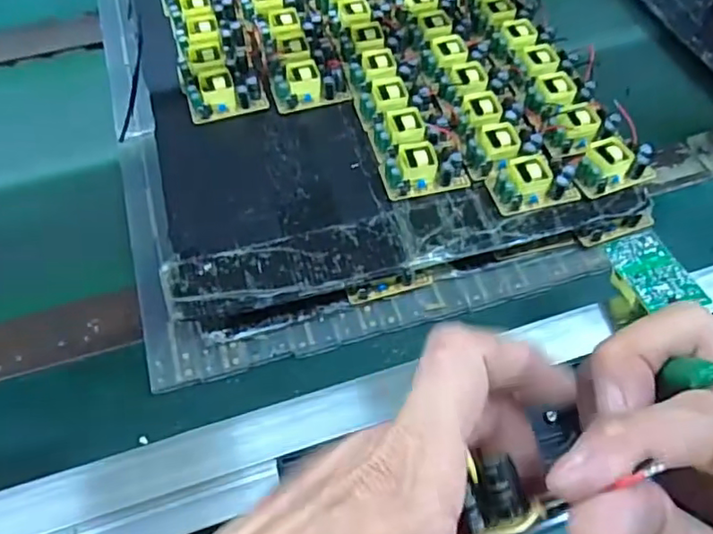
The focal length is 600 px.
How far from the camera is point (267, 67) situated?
0.515 metres

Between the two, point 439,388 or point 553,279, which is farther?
point 553,279

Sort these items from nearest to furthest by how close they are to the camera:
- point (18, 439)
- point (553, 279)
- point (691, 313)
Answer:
point (691, 313) < point (18, 439) < point (553, 279)

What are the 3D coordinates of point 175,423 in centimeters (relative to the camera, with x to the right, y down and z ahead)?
(-12.2, 10.6, 40.3)

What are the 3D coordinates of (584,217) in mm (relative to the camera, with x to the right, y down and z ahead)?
(168, -37, 439)

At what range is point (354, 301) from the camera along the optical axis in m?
0.433

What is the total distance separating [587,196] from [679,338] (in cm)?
27.1

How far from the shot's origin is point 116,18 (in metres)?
0.617

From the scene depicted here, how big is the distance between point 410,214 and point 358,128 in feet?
0.315

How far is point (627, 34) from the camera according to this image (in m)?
0.624

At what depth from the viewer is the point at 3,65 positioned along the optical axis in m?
0.601

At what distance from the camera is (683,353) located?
7.65 inches

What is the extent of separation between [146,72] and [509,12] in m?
0.330

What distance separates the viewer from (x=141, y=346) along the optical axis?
423mm

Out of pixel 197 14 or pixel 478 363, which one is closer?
pixel 478 363

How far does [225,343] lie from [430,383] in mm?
274

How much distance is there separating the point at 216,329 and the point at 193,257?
0.175 ft

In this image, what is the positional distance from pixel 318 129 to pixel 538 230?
19.3 centimetres

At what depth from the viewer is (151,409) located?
40.3 cm

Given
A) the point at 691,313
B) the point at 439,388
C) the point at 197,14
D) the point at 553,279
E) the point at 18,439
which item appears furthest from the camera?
the point at 197,14

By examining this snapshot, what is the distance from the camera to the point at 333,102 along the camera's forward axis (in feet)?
1.642

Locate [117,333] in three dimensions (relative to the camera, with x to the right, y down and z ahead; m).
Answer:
(-0.176, 0.049, 0.441)

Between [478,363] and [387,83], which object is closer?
[478,363]
